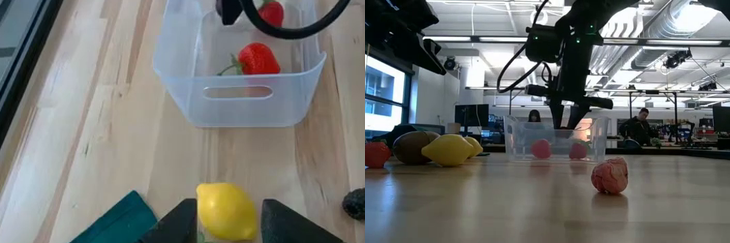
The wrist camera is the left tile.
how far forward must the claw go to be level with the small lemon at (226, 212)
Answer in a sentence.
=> The approach depth from the fingertips to the small lemon at (226, 212) is about 13.3 centimeters.
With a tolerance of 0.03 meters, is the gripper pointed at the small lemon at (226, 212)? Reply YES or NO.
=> NO
